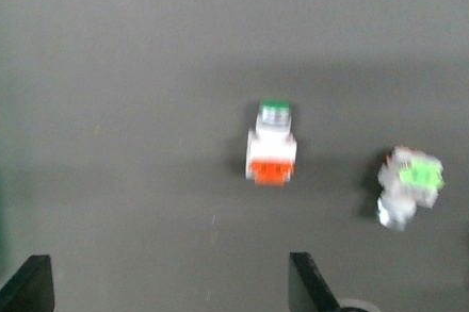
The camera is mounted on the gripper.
> camera to the orange-topped button at (272,149) distance pls
Use centimetres.
32.9 centimeters
> What gripper opening do I need for the orange-topped button at (272,149) (centimetres)?
3.9 centimeters
> What is the longest measurement of the orange-topped button at (272,149) (centimetres)?
6.7 centimeters
> How far off is the green-faced button at (408,179) from whoever took this picture (centimetres)?
33.2 centimeters
